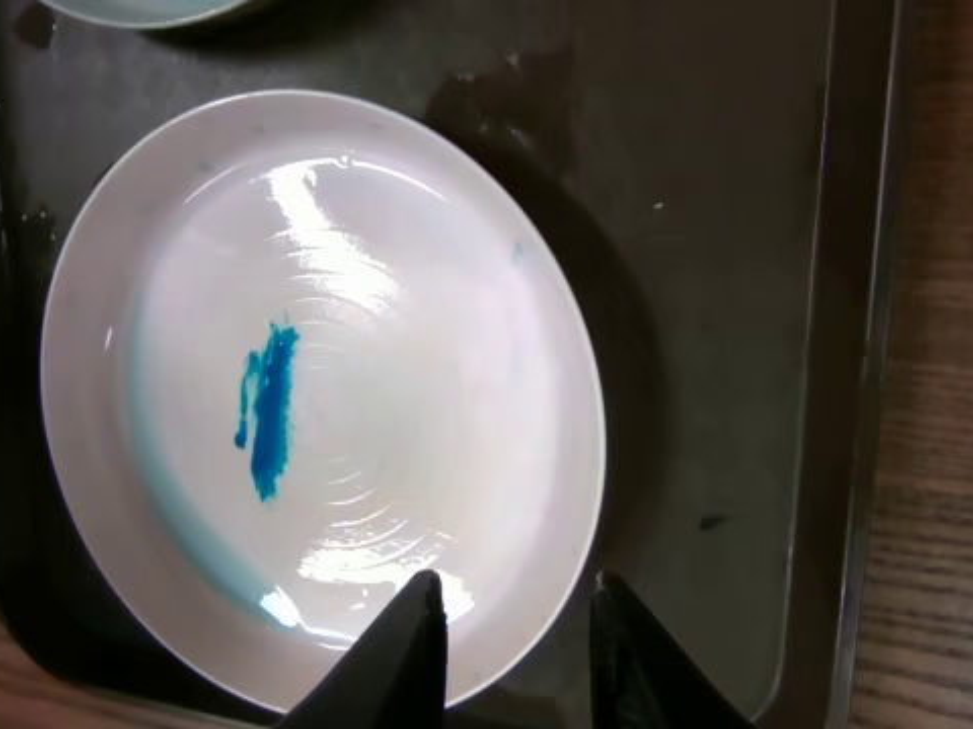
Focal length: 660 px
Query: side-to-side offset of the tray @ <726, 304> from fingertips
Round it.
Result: Around 5 cm right.
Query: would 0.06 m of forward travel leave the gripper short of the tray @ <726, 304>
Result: Yes
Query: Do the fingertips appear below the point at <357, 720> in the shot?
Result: No.
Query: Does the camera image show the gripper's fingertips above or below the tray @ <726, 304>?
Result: The gripper's fingertips appear below the tray @ <726, 304> in the camera image.
